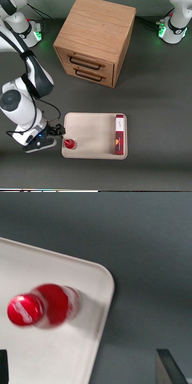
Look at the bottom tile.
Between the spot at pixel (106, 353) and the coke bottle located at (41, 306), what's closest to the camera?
The coke bottle located at (41, 306)
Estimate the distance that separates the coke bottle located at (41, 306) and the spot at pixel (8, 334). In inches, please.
8.2 in
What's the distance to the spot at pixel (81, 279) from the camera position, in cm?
38.6 cm
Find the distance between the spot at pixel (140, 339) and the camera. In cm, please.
38.0 cm
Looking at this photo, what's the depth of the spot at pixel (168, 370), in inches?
4.5 in
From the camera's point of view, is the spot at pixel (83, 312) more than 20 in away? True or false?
False
